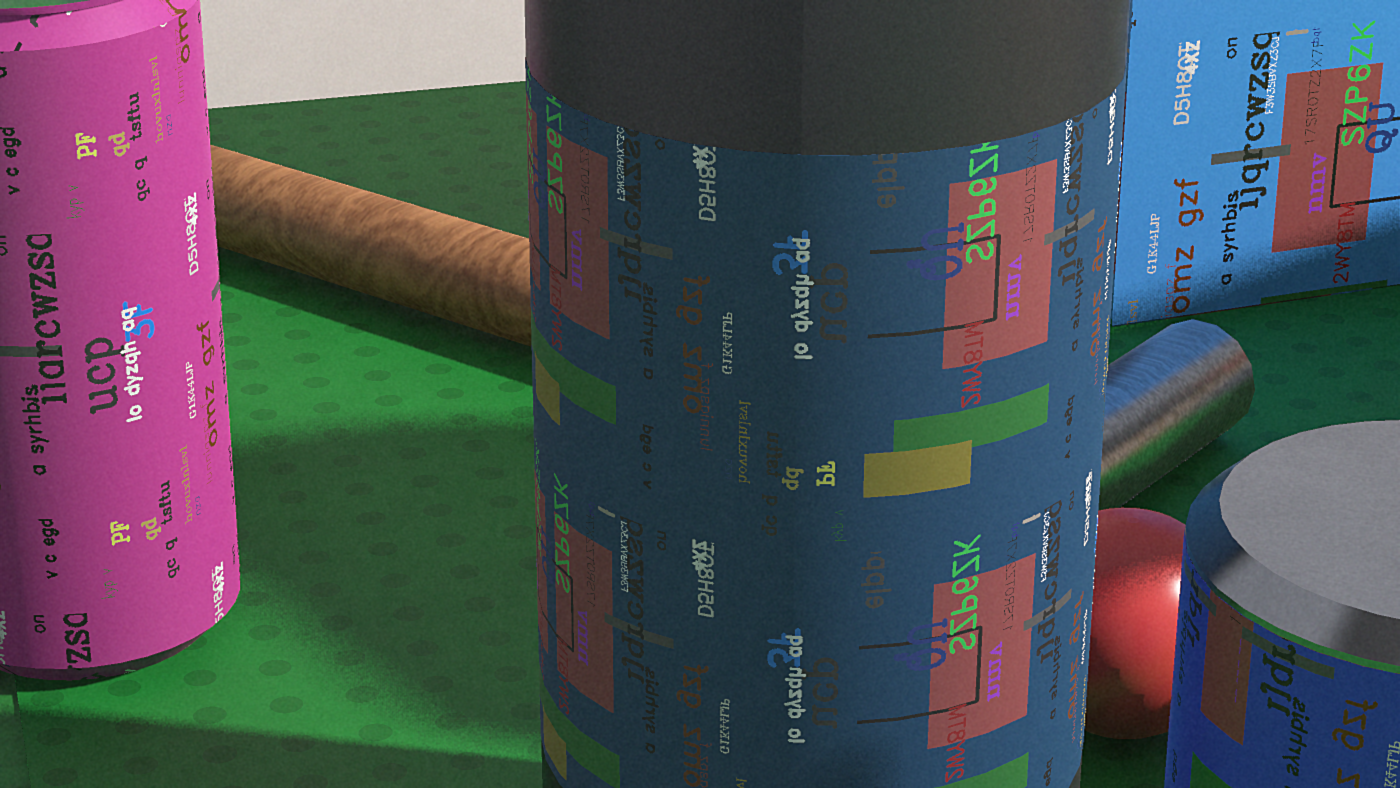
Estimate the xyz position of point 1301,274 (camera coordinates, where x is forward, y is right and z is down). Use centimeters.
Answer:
(75.4, 15.0, -3.0)

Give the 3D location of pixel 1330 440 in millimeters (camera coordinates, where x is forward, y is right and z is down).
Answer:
(401, 84, 6)

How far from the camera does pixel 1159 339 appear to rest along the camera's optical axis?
26.39 inches

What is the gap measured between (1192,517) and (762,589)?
0.236 feet

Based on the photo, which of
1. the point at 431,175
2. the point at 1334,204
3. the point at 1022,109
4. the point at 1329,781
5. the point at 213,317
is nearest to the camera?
the point at 1329,781

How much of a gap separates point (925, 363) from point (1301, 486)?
0.058m

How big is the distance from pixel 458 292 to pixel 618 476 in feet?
0.959

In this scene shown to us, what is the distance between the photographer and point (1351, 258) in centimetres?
75.7

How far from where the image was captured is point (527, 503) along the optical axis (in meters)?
0.654

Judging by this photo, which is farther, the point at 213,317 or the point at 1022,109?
the point at 213,317

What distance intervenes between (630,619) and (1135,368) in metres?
0.237

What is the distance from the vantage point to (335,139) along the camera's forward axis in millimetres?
863

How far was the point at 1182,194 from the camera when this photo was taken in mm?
732

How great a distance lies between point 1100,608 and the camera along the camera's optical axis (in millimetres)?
542

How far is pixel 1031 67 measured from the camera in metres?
0.408

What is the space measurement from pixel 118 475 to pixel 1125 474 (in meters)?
0.210

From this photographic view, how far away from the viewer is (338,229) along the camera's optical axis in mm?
746

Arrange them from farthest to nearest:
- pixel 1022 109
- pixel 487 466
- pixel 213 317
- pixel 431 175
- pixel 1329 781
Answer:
pixel 431 175, pixel 487 466, pixel 213 317, pixel 1022 109, pixel 1329 781

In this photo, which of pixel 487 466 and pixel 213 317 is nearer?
pixel 213 317

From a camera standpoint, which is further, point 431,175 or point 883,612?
point 431,175

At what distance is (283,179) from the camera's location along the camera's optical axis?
762 mm

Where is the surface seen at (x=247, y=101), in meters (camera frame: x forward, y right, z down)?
(1.092, -0.164, -0.106)

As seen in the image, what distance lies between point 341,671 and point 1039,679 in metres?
0.180
